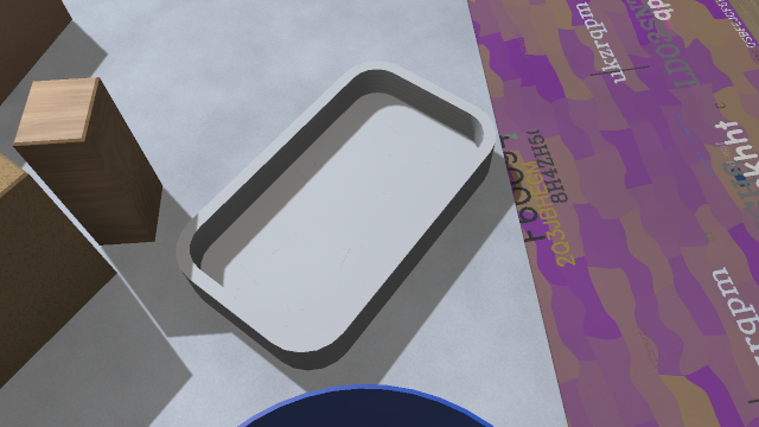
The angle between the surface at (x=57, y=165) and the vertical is 0 degrees.
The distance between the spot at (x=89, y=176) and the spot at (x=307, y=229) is 8.6 centimeters.
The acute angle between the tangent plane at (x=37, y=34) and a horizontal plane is 90 degrees.
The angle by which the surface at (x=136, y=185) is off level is 90 degrees.
